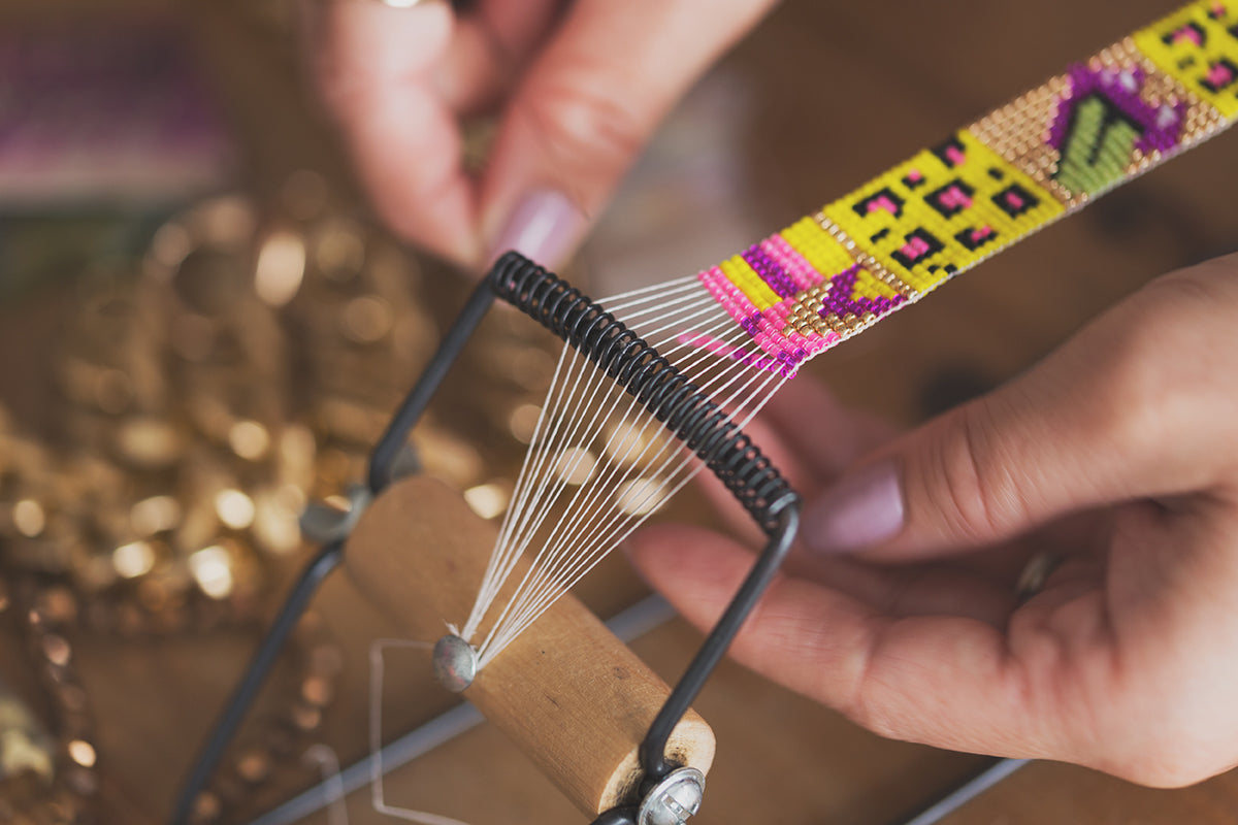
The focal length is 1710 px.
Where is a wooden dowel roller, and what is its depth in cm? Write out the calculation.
Position in the image: (540, 668)
Endpoints: (369, 507), (706, 772)
Size in the image = sqrt((706 - 369)**2 + (772 - 507)**2) = 429 px
Real size ~ 6.0 cm
Depth = focal length * real size / size in the image = 1710 * 6.0 / 429 = 23.9 cm
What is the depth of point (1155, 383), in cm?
22.7
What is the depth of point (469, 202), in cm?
33.6
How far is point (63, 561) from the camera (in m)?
0.326
